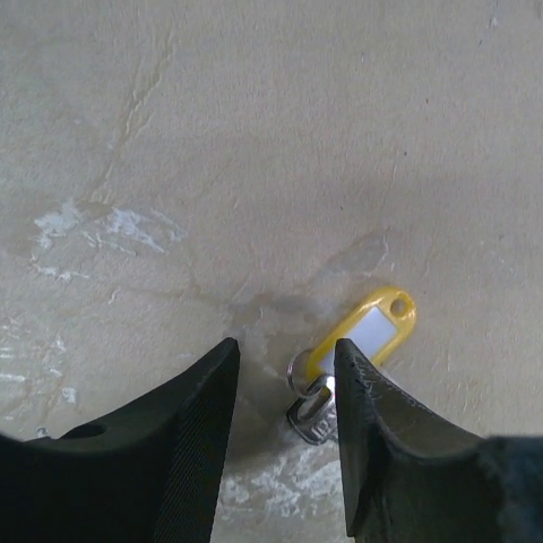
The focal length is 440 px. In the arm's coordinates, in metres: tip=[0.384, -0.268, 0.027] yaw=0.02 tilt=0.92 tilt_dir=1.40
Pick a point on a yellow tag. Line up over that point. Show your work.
Yellow tag: at (379, 325)
Spot straight below the gripper: (281, 346)
Offset right in the image ≈ 0.037 m
Offset up in the image ≈ 0.007 m
Image right, in the arm's axes = (cos(yaw), sin(yaw)) = (cos(0.02), sin(0.02)) = (1.000, 0.020)
Image up, in the arm's axes = (-sin(yaw), cos(yaw)) = (-0.020, 1.000)
Move = offset right × image right + offset up × image up = 0.037 × (1.000, 0.020) + 0.007 × (-0.020, 1.000) = (0.037, 0.008) m
Goal = tip + move = (0.384, -0.268) + (0.037, 0.008) = (0.421, -0.260) m
Distance to move = √(0.037² + 0.008²) = 0.038 m
Already lined up (within 0.02 m)? 0.038 ≥ 0.02, so no
